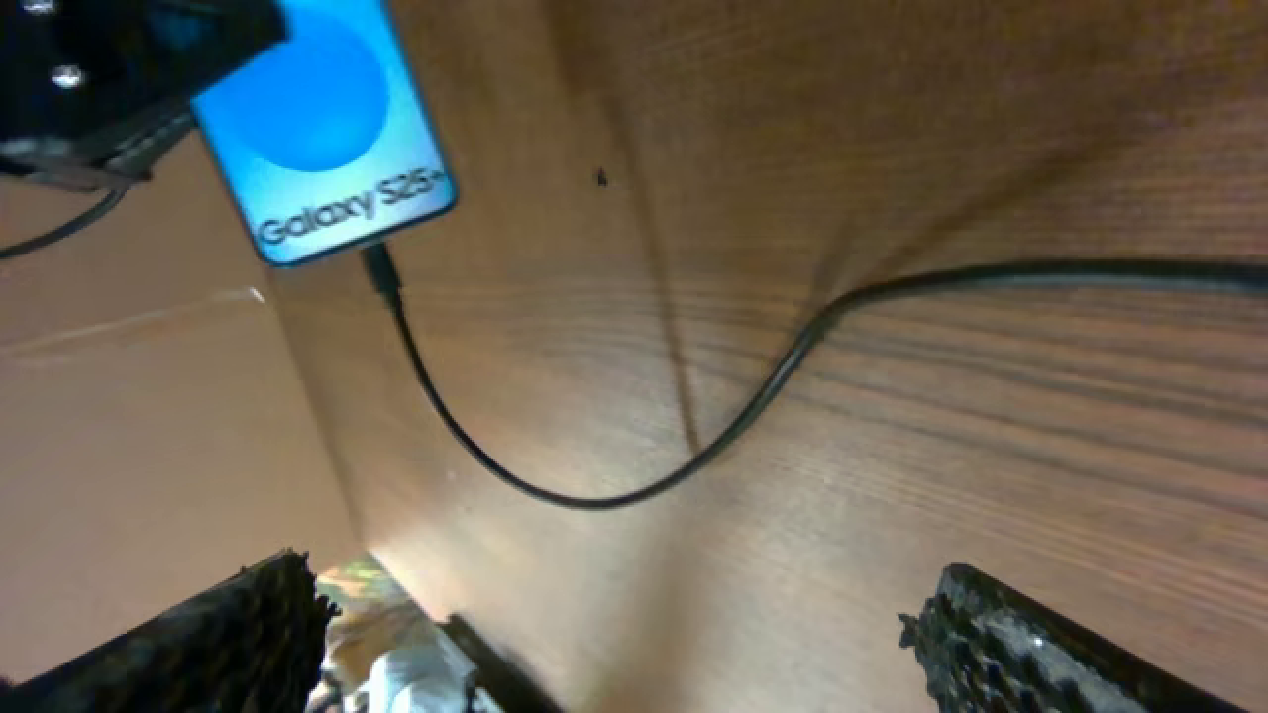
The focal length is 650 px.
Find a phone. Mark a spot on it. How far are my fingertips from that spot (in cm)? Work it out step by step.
Where the fingertips would meet: pixel (626, 590), depth: about 9.5 cm
Phone: pixel (331, 199), depth: about 21.6 cm
Ahead = object depth - fingertip depth = 21.6 - 9.5 = 12.1 cm
Right of the fingertips: about -10.0 cm
Down from the fingertips: about -8.7 cm
Total distance = sqrt(ahead^2 + right^2 + down^2) = sqrt(12.1^2 + (-10.0)^2 + (-8.7)^2) = 17.9 cm
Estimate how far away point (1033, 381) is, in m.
0.14
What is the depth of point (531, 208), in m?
0.28
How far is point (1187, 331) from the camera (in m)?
0.12
